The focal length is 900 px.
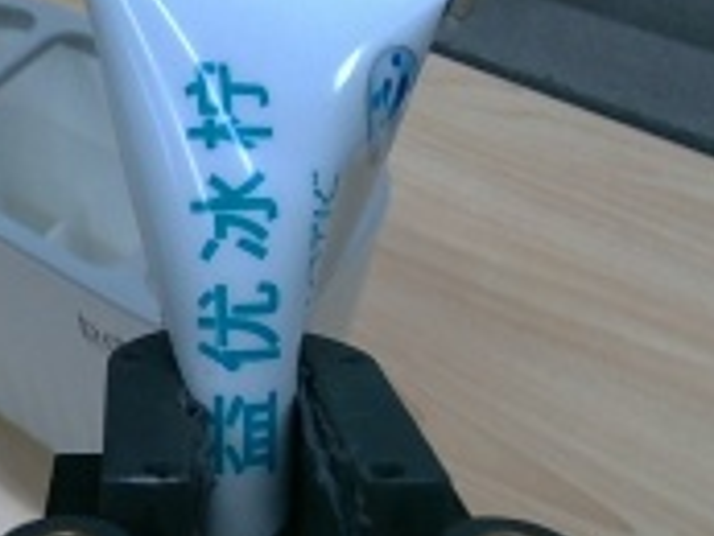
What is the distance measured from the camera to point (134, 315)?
19.1 cm

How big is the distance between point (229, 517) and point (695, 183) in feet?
1.191

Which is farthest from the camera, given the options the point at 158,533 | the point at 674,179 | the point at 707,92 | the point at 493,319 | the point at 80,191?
the point at 707,92

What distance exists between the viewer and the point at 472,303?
35.3cm

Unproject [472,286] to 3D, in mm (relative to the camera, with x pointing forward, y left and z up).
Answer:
(360, -42, -8)

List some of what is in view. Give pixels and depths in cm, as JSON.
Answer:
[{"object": "toothpaste tube", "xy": [253, 162], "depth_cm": 8.8}]

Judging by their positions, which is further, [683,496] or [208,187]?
[683,496]

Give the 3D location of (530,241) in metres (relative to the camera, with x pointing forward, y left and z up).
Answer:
(0.380, -0.065, 0.010)

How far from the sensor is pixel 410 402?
12.54 inches

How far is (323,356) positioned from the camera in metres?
0.100

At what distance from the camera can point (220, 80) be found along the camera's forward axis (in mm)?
88

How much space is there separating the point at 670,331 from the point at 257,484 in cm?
29.3

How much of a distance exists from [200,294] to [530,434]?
0.247 m

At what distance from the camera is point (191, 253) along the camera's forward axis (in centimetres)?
8.7

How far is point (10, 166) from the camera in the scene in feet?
0.842

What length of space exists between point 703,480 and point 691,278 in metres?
0.090

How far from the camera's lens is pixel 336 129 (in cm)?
9.0

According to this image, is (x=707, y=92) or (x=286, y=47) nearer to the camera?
(x=286, y=47)
